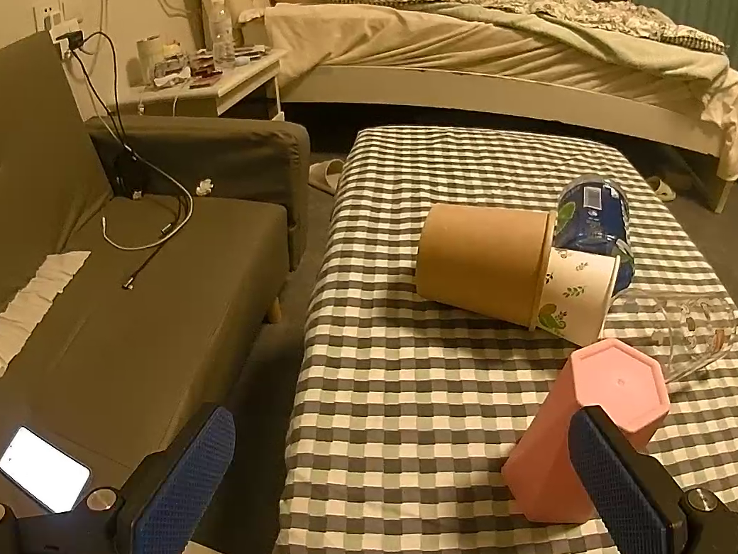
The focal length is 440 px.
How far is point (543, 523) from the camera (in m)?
0.211
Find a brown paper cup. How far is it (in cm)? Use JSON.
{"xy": [481, 261], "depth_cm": 28.3}
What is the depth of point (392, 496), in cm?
22.4
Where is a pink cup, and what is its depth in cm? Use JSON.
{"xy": [607, 373], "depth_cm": 17.6}
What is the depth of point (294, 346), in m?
0.937
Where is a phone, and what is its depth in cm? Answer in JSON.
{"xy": [52, 491], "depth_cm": 35.5}
